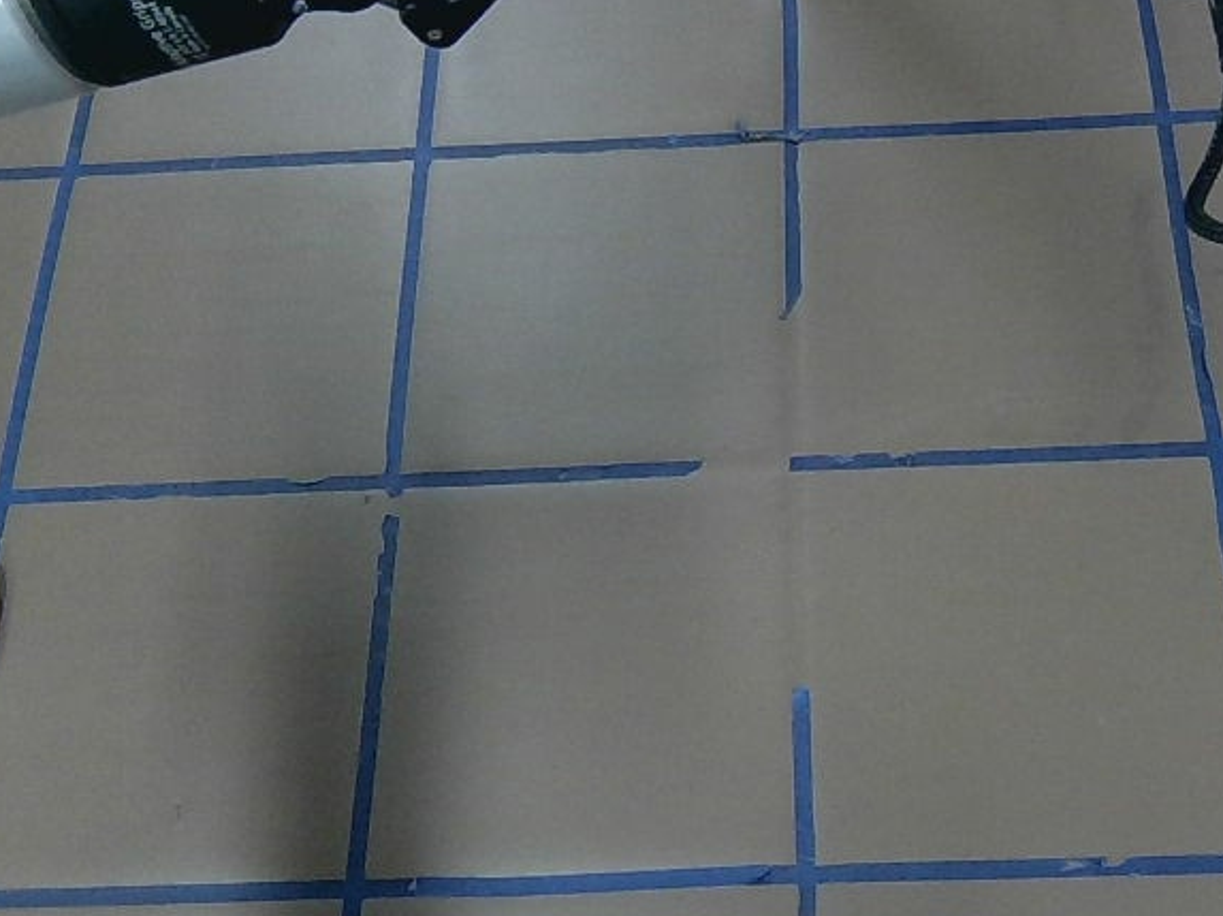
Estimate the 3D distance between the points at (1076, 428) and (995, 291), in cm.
10.6
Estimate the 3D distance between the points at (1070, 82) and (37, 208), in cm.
69.1
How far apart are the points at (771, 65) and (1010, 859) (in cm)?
54.3
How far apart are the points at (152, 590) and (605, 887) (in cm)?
32.3
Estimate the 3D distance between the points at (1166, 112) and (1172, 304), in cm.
15.0
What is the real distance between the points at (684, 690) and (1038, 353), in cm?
29.6
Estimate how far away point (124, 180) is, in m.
1.00
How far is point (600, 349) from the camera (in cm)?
92.3
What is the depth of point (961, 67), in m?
0.99
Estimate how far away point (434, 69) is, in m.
1.02
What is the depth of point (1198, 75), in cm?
98.5
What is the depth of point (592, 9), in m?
1.04
